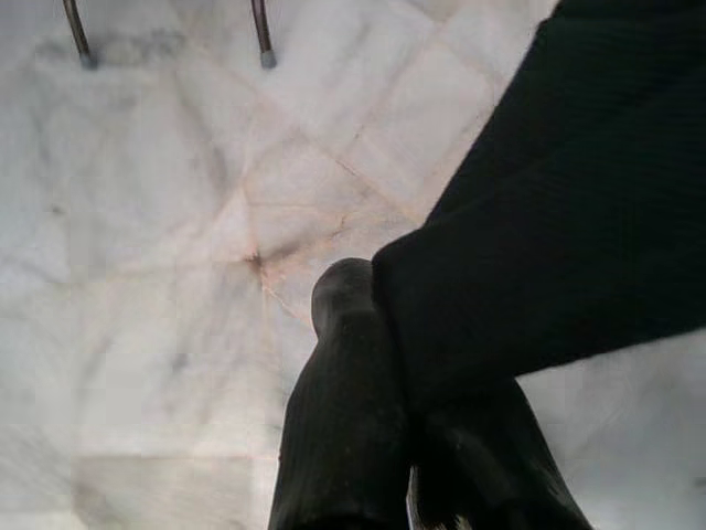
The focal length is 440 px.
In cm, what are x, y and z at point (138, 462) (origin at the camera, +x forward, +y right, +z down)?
(73.6, -35.8, 32.3)

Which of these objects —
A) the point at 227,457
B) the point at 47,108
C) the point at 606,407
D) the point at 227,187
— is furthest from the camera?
the point at 47,108

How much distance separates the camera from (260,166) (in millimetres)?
787

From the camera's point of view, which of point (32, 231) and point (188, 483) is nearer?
point (188, 483)

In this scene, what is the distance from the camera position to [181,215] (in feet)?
2.674

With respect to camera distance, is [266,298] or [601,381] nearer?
[601,381]

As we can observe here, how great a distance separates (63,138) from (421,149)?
0.738 metres

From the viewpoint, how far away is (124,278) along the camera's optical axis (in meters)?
0.821

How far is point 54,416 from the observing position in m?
0.795

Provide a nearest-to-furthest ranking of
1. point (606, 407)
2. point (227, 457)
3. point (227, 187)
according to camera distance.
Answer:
point (606, 407) → point (227, 457) → point (227, 187)

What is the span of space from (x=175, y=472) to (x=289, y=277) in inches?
14.38

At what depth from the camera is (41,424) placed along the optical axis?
0.800 metres

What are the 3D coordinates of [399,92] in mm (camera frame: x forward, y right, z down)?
(748, 79, -298)

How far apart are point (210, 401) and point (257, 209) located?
0.332 metres

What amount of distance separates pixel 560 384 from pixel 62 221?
94.0cm

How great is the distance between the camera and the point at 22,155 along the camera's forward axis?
92.1 centimetres

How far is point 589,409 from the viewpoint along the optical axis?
0.602 meters

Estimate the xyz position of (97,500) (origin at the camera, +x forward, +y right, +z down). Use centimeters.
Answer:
(74.1, -42.9, 39.0)

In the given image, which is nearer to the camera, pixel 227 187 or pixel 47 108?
pixel 227 187

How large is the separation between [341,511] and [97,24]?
115.6cm

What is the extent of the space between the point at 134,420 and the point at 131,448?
0.046 metres

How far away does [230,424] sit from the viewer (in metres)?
0.712

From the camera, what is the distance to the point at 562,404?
61.1cm
